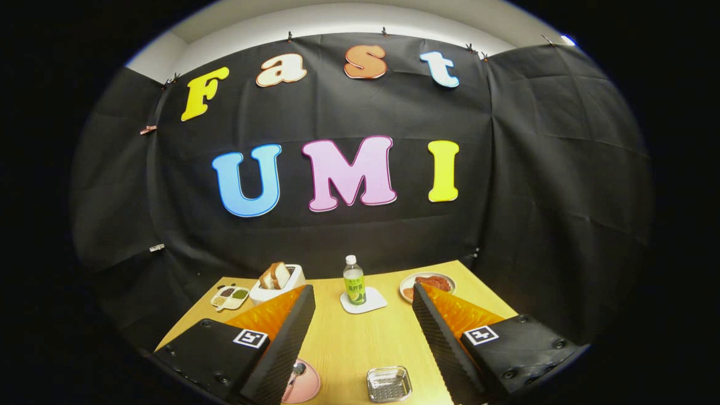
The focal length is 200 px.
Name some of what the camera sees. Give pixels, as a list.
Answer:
- plate (305, 384)

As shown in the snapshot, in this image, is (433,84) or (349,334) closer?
(349,334)

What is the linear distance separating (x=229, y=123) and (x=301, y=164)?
0.42 metres

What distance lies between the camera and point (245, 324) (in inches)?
3.01

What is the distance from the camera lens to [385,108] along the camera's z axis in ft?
2.46

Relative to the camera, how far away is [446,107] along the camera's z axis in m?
0.77

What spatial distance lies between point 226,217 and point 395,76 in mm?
1044

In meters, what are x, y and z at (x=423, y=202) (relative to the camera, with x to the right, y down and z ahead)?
(0.273, -0.003, 0.845)

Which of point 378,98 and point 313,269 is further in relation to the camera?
point 313,269

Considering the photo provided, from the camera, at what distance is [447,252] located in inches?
35.95

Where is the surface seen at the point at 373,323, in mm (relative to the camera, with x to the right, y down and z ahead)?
(38, 404, 492)

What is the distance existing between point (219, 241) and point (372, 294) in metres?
0.76

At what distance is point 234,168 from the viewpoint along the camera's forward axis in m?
0.73

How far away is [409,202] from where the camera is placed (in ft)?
2.75

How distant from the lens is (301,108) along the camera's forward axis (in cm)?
71.5

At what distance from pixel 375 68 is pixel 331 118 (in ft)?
1.15

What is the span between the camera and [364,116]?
0.75m

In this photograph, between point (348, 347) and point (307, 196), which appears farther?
point (307, 196)
